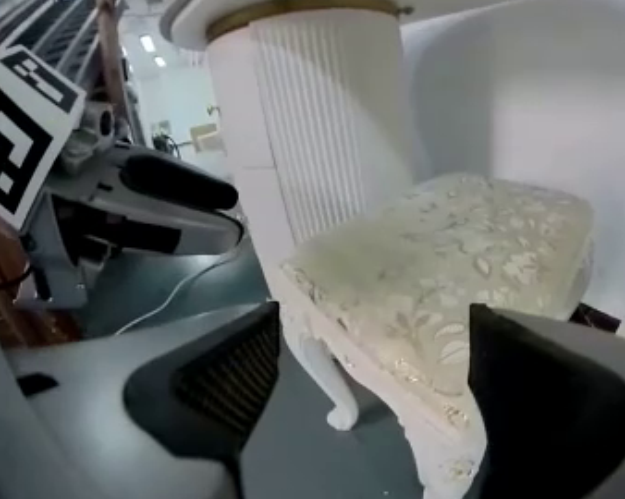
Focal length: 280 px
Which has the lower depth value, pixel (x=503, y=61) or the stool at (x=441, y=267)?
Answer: The stool at (x=441, y=267).
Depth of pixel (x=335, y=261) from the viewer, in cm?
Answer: Approx. 28 cm.
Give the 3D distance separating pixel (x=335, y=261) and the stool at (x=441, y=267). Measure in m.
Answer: Approx. 0.10 m.
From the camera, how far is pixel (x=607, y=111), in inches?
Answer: Approx. 11 in.
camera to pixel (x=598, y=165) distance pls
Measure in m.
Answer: Approx. 0.34 m.
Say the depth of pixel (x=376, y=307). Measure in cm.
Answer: Approx. 22 cm.
